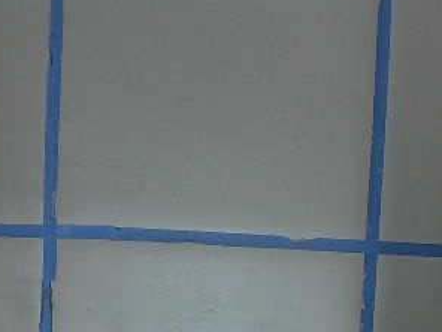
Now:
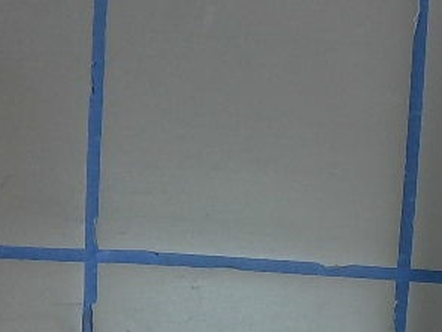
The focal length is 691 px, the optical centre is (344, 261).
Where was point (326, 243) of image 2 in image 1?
[292, 215]
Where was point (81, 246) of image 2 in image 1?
[39, 221]
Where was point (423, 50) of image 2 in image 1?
[388, 19]
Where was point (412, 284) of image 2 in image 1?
[381, 257]
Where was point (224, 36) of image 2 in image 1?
[186, 6]
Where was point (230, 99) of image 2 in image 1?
[193, 69]
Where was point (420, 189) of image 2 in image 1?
[387, 160]
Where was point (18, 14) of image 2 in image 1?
out of view
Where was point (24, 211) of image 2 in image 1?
out of view
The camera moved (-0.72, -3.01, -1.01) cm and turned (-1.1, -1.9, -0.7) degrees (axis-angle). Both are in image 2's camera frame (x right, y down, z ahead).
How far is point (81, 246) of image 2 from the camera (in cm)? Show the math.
Same point in image 1: (39, 221)
Lens distortion: small
Without the rotation = (39, 221) rotated by (1.1, 1.9, 0.7) degrees = (66, 205)
Disparity in y = 205 - 246 = -41 px
Pixels from centre = 205 - 261 = -56 px
Depth = (focal length * move down - pixels from centre * move ahead) / disparity = (691 * (-3.01) - (-56) * (-1.01)) / (-41) = (-2079.91 - 56.56) / (-41) = -2136.47 / (-41) = 52.1 cm
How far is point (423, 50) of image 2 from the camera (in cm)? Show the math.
Same point in image 1: (388, 19)
Lens distortion: small
Without the rotation = (388, 19) rotated by (1.1, 1.9, 0.7) degrees = (415, 4)
Disparity in y = 4 - 50 = -46 px
Pixels from centre = 4 - 261 = -257 px
Depth = (focal length * move down - pixels from centre * move ahead) / disparity = (691 * (-3.01) - (-257) * (-1.01)) / (-46) = (-2079.91 - 259.57) / (-46) = -2339.48 / (-46) = 50.9 cm
